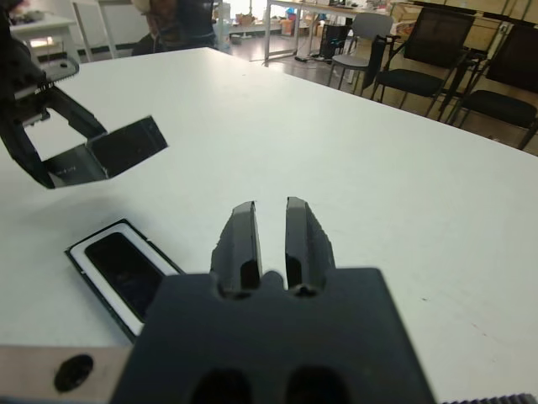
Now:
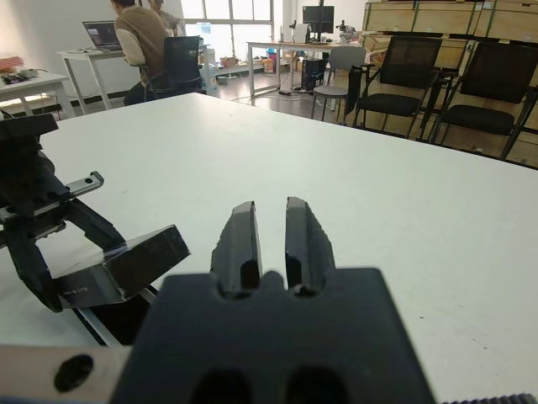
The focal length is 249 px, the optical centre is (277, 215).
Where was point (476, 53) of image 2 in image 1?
[508, 36]
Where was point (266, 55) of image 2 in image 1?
[285, 15]
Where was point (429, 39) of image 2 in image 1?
[461, 15]
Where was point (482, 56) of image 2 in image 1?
[514, 40]
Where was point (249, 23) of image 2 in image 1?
out of view
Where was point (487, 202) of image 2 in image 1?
[501, 191]
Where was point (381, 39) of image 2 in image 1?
[410, 10]
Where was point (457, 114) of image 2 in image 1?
[479, 100]
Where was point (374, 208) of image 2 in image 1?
[384, 186]
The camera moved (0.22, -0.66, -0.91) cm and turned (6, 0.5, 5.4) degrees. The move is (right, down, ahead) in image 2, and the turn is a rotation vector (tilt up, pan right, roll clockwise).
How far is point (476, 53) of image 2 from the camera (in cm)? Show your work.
Same point in image 1: (508, 36)
Lens distortion: too large to triangulate
Depth ≈ 174.0 cm
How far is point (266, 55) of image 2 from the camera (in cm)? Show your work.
Same point in image 1: (285, 15)
Lens distortion: small
With the camera's turn undone = (285, 15) rotated by (-6, -0.5, -5.4) degrees = (266, 55)
Disparity in x = 266 − 266 = 0 px, too small to triangulate
Depth ≈ 428.3 cm
